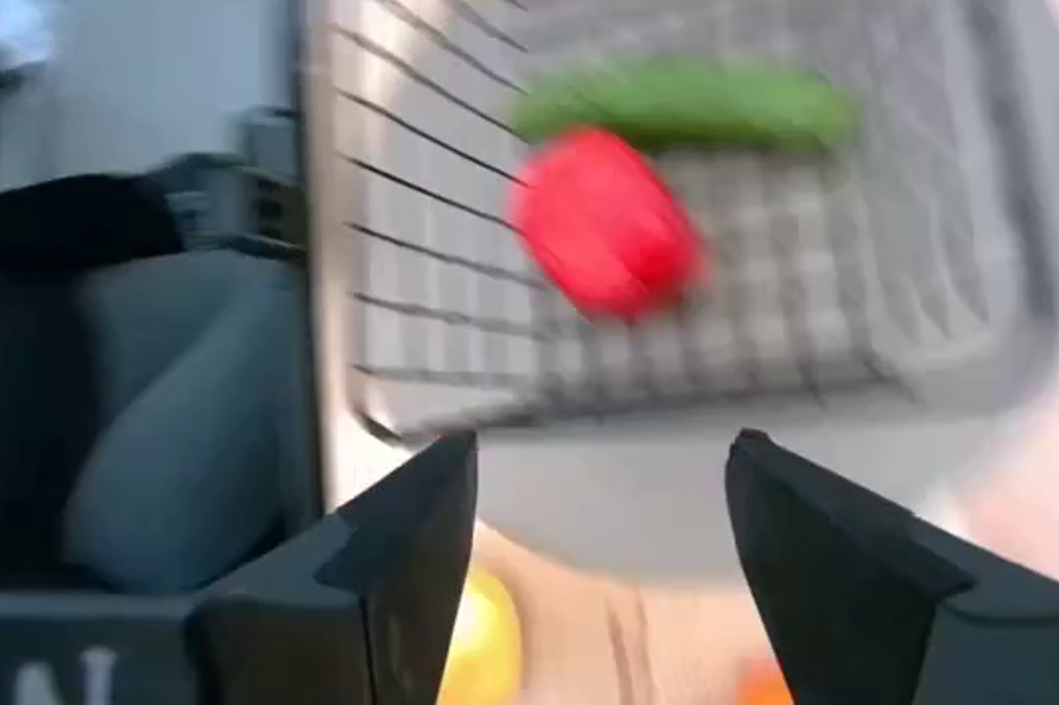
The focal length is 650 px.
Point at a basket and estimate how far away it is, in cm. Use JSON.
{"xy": [873, 296], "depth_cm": 29.3}
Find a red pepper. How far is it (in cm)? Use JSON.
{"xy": [599, 217], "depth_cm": 27.0}
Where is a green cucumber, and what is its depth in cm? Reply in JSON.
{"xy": [666, 100], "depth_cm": 28.9}
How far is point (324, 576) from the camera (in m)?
0.059
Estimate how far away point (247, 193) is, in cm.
37.8
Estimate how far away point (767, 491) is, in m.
0.090
